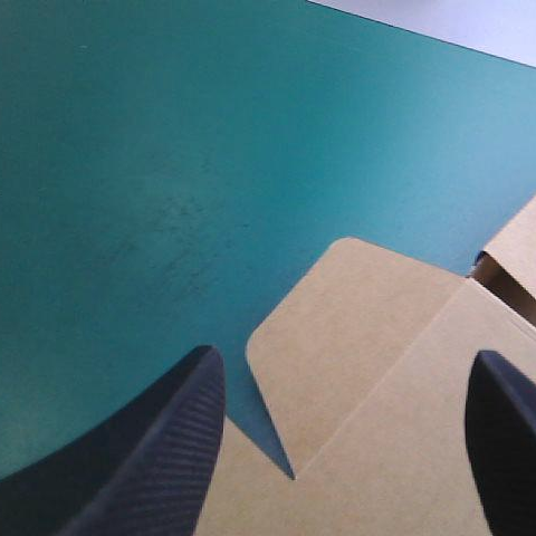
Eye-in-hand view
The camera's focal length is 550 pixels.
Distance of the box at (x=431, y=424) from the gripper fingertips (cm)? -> Estimated at 25.6 cm.
